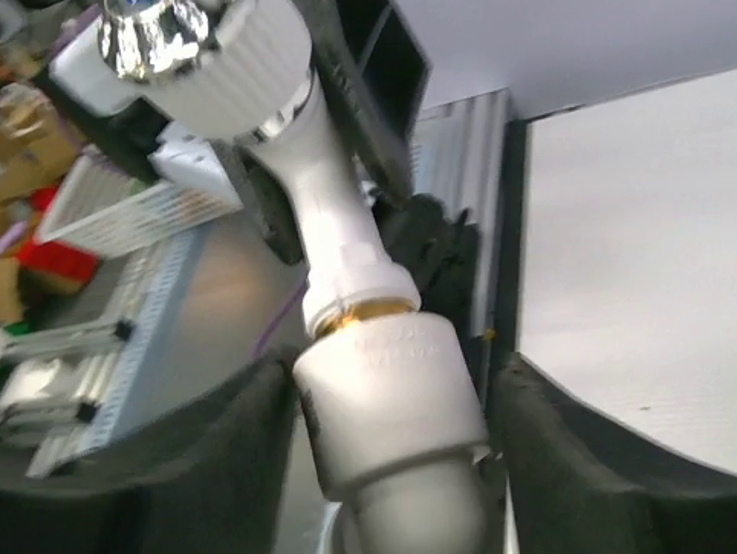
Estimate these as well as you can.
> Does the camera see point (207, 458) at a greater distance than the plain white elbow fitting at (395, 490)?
No
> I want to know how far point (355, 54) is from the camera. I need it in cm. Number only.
17.2
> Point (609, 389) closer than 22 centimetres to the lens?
No
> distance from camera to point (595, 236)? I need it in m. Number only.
0.536
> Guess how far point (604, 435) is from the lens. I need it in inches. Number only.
3.5
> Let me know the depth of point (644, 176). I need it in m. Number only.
0.544
